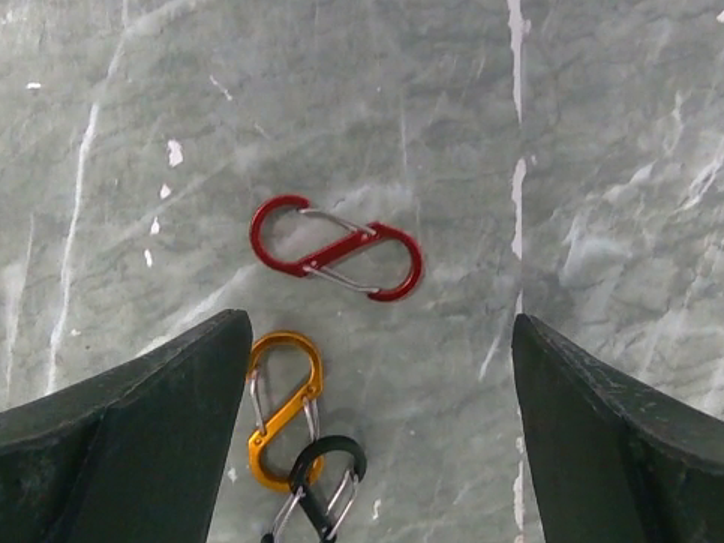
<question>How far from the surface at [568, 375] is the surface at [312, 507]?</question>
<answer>Around 0.108 m.</answer>
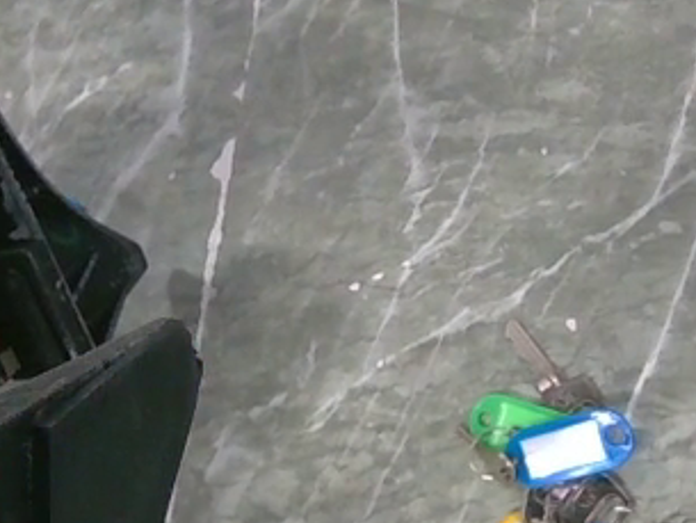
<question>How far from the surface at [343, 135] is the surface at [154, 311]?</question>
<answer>Around 0.114 m.</answer>
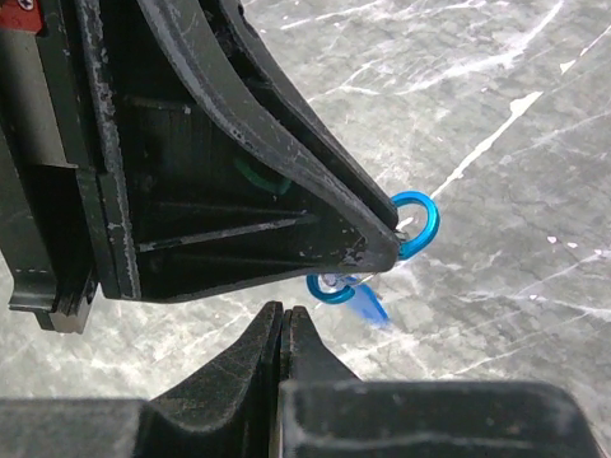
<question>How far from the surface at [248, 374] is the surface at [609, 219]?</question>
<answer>Around 0.262 m.</answer>
